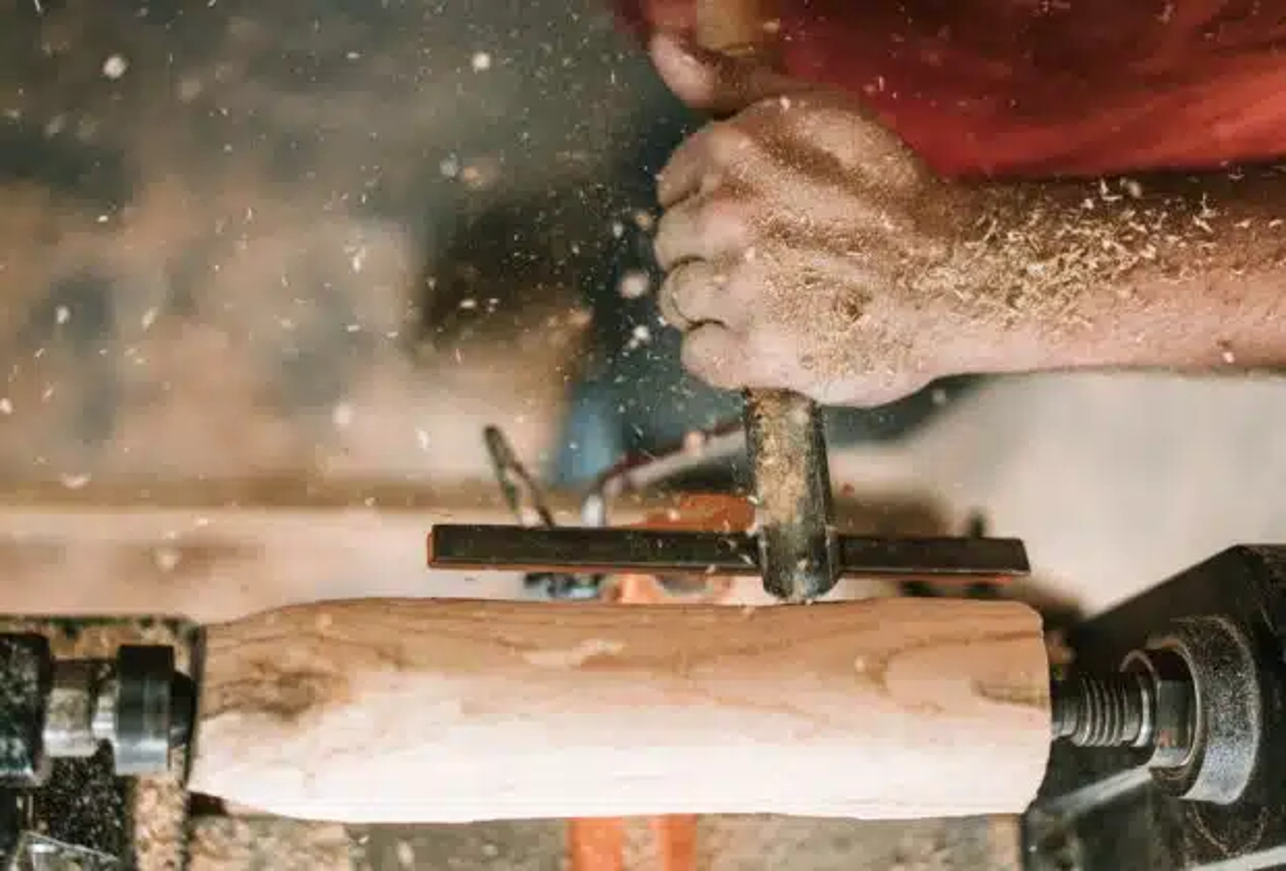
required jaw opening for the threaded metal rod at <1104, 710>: 2.4 cm
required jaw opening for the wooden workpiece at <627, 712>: 6.7 cm
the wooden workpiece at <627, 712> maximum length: 28.2 cm
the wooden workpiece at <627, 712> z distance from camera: 70.2 cm
